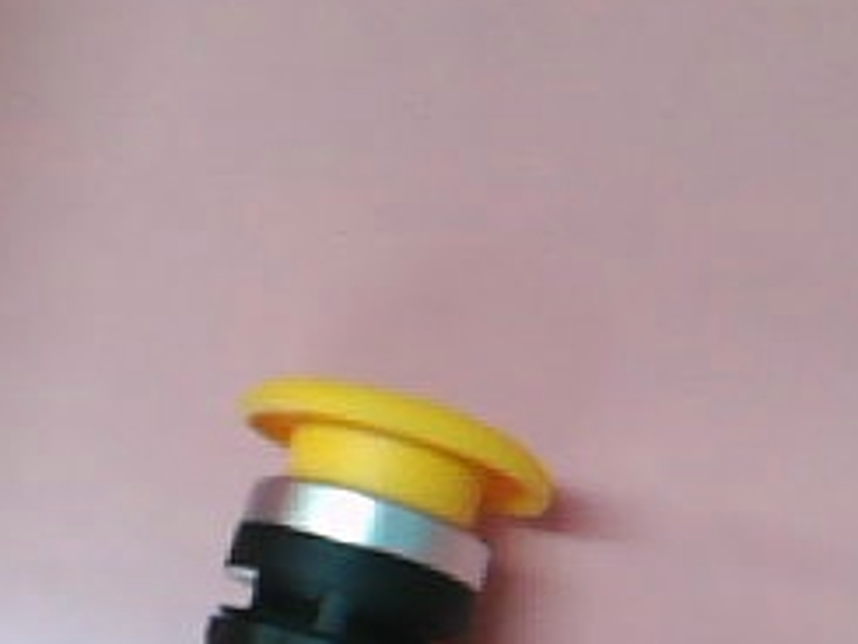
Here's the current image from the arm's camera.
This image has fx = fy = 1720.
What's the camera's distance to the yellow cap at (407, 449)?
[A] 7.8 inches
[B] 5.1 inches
A
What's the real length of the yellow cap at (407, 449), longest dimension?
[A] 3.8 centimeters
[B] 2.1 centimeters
A
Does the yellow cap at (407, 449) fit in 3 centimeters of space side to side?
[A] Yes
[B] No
A
